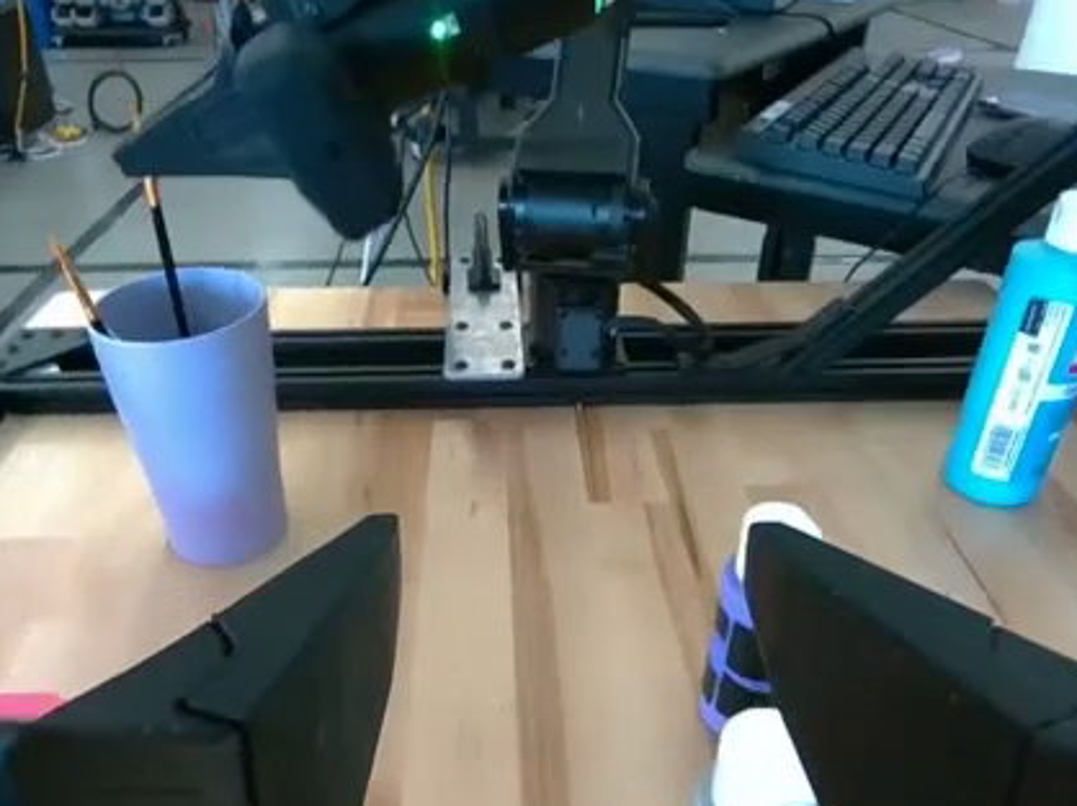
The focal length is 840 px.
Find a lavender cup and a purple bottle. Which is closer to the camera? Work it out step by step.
Lavender cup: pixel (197, 415), depth ≈ 35.9 cm
Purple bottle: pixel (730, 645), depth ≈ 30.4 cm
Compare the depths: 30.4 < 35.9
Answer: purple bottle
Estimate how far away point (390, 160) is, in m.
0.269
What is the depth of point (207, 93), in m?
0.307
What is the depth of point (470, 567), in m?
0.411
